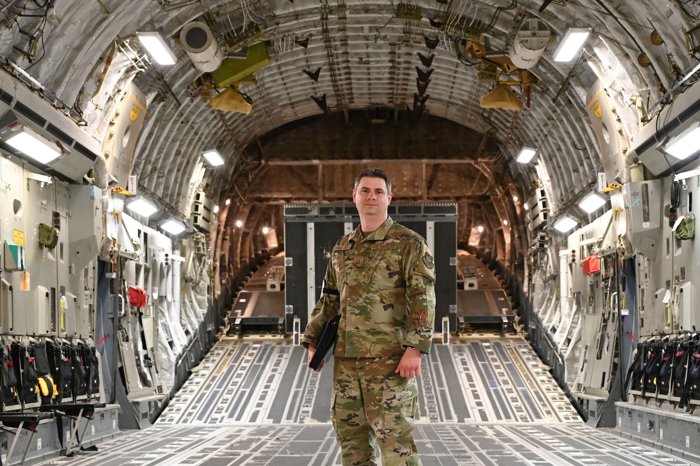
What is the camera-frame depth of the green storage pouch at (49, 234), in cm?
950.8
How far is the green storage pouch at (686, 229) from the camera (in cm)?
916.4
